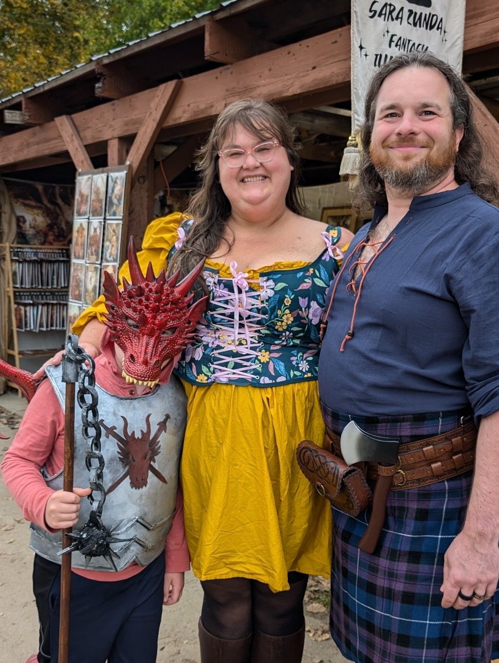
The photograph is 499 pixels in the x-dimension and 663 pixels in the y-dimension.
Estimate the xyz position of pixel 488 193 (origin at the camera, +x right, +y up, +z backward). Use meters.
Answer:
(0.64, 0.36, -1.73)

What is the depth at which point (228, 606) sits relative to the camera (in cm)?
203

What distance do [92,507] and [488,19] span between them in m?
2.60

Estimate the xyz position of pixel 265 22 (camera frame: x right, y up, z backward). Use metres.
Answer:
(0.10, 1.89, -4.16)

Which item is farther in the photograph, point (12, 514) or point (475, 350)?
point (12, 514)

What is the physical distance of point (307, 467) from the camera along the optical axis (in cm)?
177

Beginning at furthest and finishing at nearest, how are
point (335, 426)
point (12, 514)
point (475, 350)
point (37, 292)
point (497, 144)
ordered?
point (37, 292)
point (12, 514)
point (497, 144)
point (335, 426)
point (475, 350)

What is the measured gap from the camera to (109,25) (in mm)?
16221

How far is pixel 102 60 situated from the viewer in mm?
5090

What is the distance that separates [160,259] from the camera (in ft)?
6.83

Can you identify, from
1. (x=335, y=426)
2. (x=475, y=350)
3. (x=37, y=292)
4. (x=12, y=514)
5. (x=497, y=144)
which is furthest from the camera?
(x=37, y=292)

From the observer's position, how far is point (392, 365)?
1562 mm

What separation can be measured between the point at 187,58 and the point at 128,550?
405 centimetres

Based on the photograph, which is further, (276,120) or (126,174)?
(126,174)

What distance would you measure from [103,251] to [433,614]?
4560 mm

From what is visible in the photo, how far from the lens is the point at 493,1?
112 inches

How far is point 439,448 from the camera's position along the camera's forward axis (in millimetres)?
1554

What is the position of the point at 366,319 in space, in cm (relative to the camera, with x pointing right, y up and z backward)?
(29, 3, -162)

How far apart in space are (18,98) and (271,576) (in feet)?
19.5

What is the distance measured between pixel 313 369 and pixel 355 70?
1.63m

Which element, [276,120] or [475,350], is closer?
[475,350]

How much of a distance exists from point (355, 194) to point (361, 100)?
1059 mm

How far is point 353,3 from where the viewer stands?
285 cm
